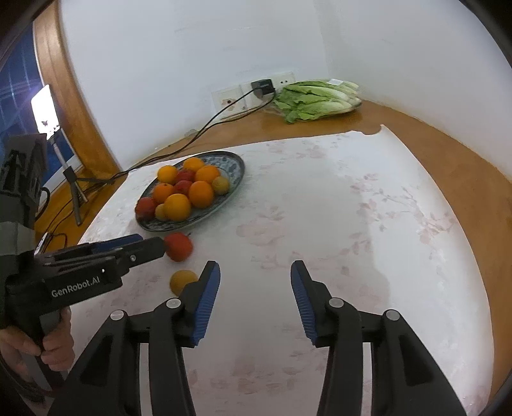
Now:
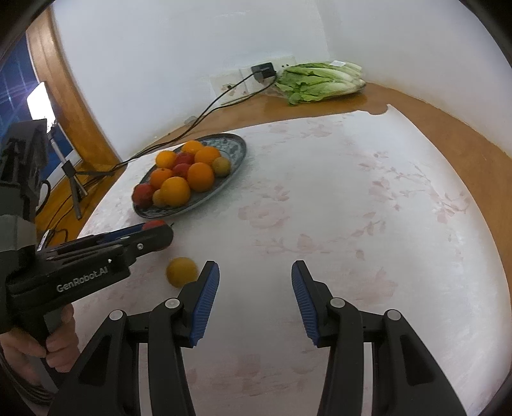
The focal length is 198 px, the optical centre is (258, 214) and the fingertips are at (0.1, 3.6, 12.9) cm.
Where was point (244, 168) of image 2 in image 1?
[242, 187]
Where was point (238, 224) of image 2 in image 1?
[236, 240]
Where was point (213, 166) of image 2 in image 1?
[213, 185]
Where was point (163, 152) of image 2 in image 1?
[165, 166]
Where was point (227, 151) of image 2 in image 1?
[226, 169]
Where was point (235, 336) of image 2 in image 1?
[233, 340]
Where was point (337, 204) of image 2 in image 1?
[327, 224]
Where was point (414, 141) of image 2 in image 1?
[404, 163]
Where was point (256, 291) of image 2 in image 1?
[252, 300]
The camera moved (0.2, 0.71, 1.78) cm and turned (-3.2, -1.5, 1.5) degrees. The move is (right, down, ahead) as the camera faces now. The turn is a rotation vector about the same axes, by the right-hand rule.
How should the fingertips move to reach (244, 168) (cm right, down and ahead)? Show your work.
Same point in image 1: (242, 187)
Lens distortion: small
Corrected for the turn = (242, 187) rotated by (3.2, 1.5, -1.5) degrees = (246, 176)
Shift in y = 176 - 168 = 8 px, too small to triangulate
Depth by eye ≈ 23.9 cm
Right of the camera = (x - centre x) * depth / focal length = (244 - 258) * 23.9 / 198 = -1.7 cm
Down from the camera = (y - centre y) * depth / focal length = (168 - 214) * 23.9 / 198 = -5.6 cm
Offset = (right, down, depth) - fingertips = (-1.7, -5.6, 23.9) - (0.1, 3.6, 12.9) = (-1.8, -9.2, 11.0) cm
Is that point where the fingertips would close? no
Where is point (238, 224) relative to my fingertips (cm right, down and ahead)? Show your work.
Same point in image 1: (236, 240)
Lens distortion: small
Corrected for the turn = (236, 240) rotated by (3.2, 1.5, -1.5) degrees = (242, 229)
Shift in y = 229 - 224 = 5 px, too small to triangulate
Depth by eye ≈ 18.2 cm
Right of the camera = (x - centre x) * depth / focal length = (238 - 258) * 18.2 / 198 = -1.8 cm
Down from the camera = (y - centre y) * depth / focal length = (224 - 214) * 18.2 / 198 = 0.9 cm
Offset = (right, down, depth) - fingertips = (-1.8, 0.9, 18.2) - (0.1, 3.6, 12.9) = (-1.9, -2.7, 5.3) cm
Is that point where the fingertips would close? no
